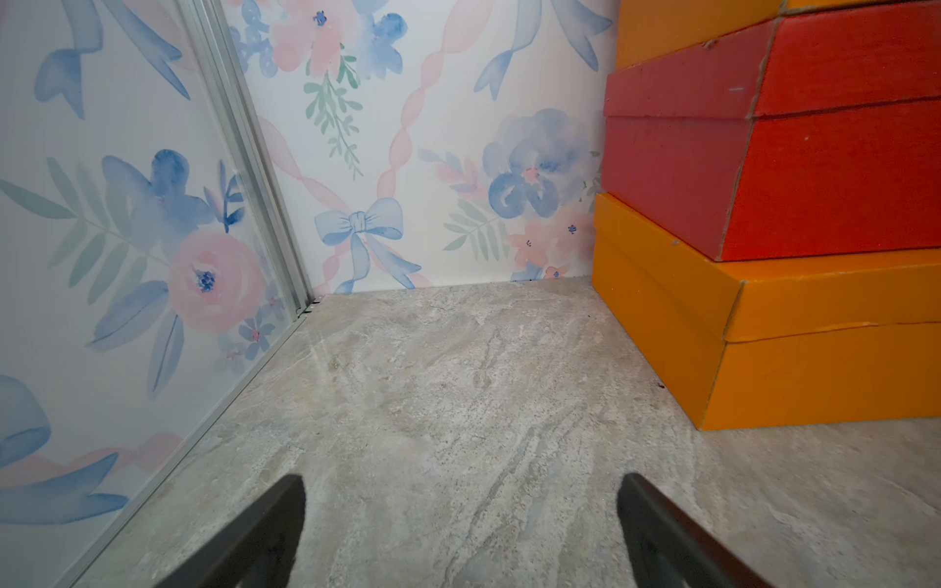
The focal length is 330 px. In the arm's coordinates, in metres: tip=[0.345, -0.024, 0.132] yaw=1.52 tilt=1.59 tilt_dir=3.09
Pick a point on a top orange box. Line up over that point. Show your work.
Top orange box: at (661, 27)
Where the gripper would land: below the image
Offset right in the image ≈ 0.167 m
Offset up in the image ≈ 0.246 m
Image right, in the arm's axes = (cos(yaw), sin(yaw)) = (cos(1.52), sin(1.52)) = (0.051, 0.999)
Image up, in the arm's axes = (-sin(yaw), cos(yaw)) = (-0.999, 0.051)
Move = offset right × image right + offset up × image up = 0.167 × (0.051, 0.999) + 0.246 × (-0.999, 0.051) = (-0.237, 0.179) m
Target = tip + move = (0.345, -0.024) + (-0.237, 0.179) = (0.108, 0.155) m
Distance to move = √((-0.237)² + 0.179²) = 0.297 m
Lined up already (within 0.02 m)? 0.297 ≥ 0.02, so no
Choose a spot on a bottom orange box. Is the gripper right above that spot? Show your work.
Bottom orange box: at (805, 339)
Where the gripper would land: below the image
Offset right in the image ≈ 0.213 m
Offset up in the image ≈ 0.113 m
Image right, in the arm's axes = (cos(yaw), sin(yaw)) = (cos(1.52), sin(1.52)) = (0.051, 0.999)
Image up, in the arm's axes = (-sin(yaw), cos(yaw)) = (-0.999, 0.051)
Move = offset right × image right + offset up × image up = 0.213 × (0.051, 0.999) + 0.113 × (-0.999, 0.051) = (-0.102, 0.219) m
Target = tip + move = (0.345, -0.024) + (-0.102, 0.219) = (0.243, 0.195) m
Distance to move = √((-0.102)² + 0.219²) = 0.242 m
Lined up (within 0.02 m)? 0.242 ≥ 0.02, so no
